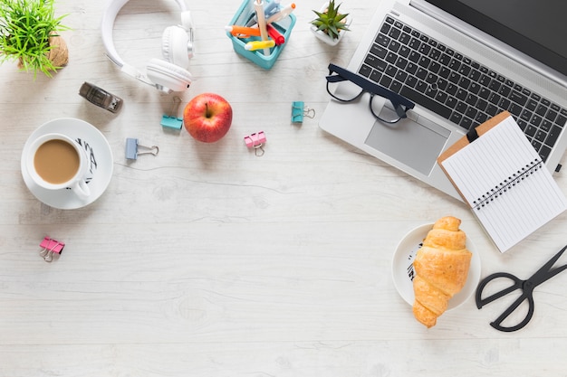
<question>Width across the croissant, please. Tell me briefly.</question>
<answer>About 80 millimeters.</answer>
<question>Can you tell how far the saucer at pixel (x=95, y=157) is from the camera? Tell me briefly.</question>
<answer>That's 1192 millimeters.</answer>
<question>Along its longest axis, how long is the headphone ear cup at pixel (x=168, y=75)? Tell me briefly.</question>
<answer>around 70 millimeters</answer>
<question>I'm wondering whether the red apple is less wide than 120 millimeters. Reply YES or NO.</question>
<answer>YES</answer>
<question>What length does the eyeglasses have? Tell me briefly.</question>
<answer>Best guess, 131 millimeters.</answer>
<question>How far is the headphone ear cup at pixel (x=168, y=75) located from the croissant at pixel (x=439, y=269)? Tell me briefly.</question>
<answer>That's roughly 485 millimeters.</answer>
